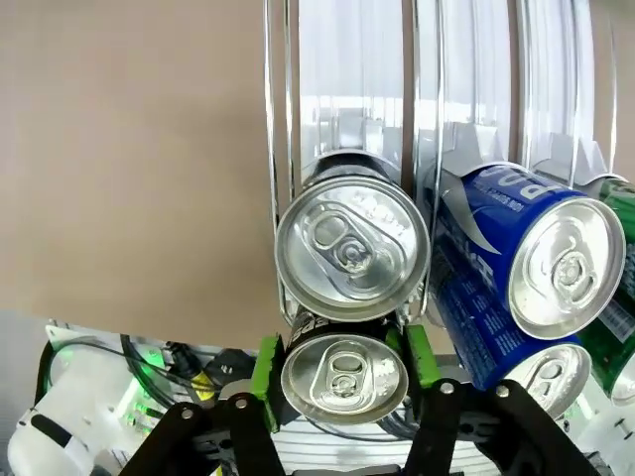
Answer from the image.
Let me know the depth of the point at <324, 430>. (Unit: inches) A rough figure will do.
Around 20 inches.
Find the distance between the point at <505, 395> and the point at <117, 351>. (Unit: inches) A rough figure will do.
About 21 inches, straight-line.
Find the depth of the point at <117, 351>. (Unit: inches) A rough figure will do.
It's roughly 18 inches from the lens.
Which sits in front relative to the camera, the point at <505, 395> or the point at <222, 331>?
The point at <505, 395>, by the look of it.
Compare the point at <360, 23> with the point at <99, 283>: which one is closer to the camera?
the point at <360, 23>
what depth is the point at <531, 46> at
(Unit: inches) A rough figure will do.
7 inches, roughly.
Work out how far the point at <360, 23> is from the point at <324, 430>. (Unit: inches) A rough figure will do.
Roughly 21 inches in a straight line.
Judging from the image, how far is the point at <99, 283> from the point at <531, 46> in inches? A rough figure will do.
It comes to 15 inches.
